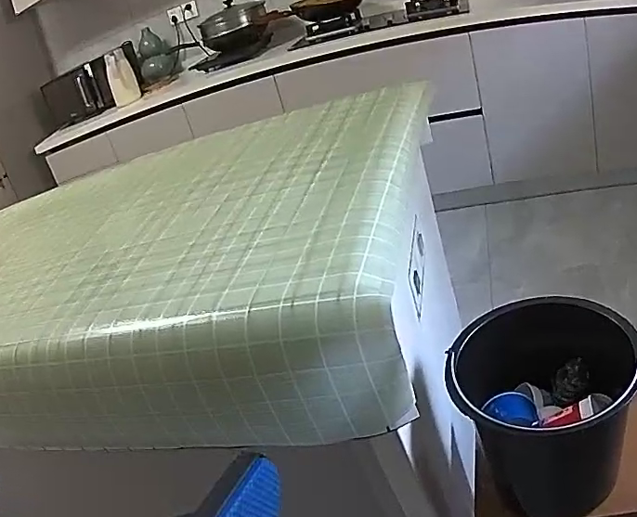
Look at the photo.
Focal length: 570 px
Q: is the spot at (454,248) more distant from the lens than the spot at (100,47)
(Y/N)
A: N
Q: Give me the direct distance from the spot at (380,17) to the spot at (481,262). In feet, please.
A: around 3.6 ft
Q: How much more distant from the viewpoint is the spot at (380,17) than the spot at (601,39) (feet)?
A: around 1.4 ft
Q: I wonder if the spot at (8,512) is further away from the camera than the spot at (467,222). (Y/N)
A: N
